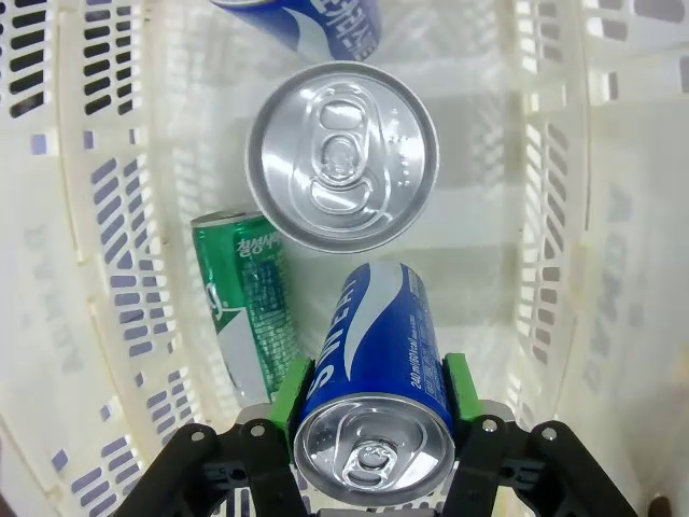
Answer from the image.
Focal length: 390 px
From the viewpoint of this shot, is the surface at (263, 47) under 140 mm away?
No.
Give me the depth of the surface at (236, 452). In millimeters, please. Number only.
93
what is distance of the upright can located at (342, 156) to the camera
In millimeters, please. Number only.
100
